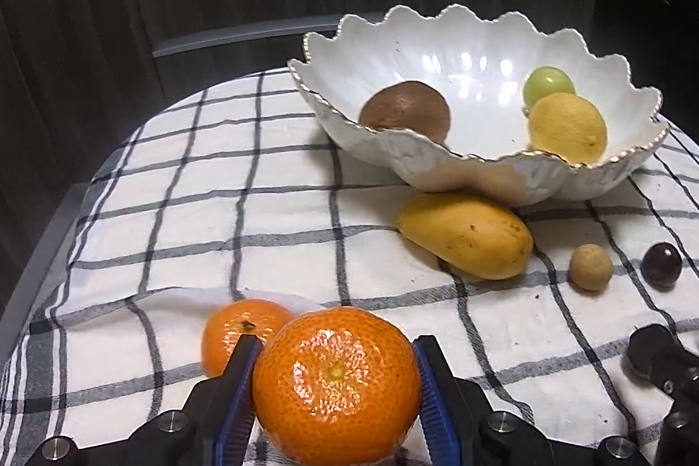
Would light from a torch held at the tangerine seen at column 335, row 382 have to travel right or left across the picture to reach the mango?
right
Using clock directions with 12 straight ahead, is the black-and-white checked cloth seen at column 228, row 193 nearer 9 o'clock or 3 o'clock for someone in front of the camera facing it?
3 o'clock
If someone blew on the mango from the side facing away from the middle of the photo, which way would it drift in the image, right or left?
left
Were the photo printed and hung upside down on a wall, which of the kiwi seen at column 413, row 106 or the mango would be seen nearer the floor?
the kiwi
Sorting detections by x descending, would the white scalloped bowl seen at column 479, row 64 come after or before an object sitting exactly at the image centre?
before
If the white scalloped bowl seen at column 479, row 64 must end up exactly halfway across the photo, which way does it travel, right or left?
left
